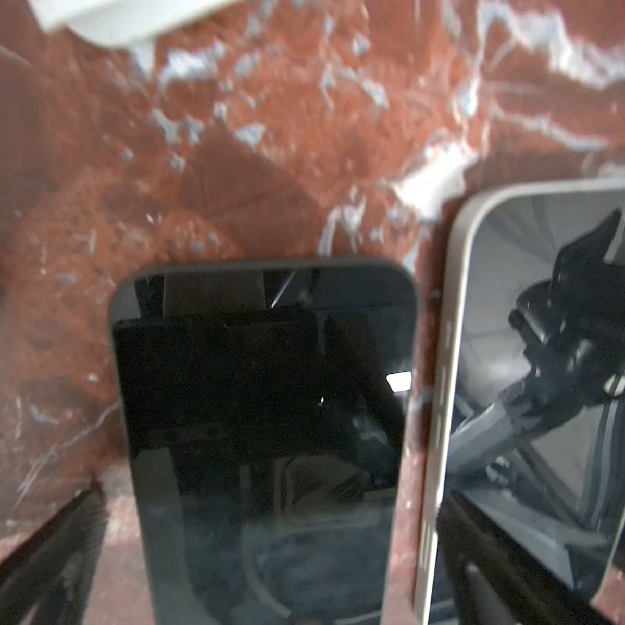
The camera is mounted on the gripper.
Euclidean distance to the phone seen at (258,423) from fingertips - 2.4 cm
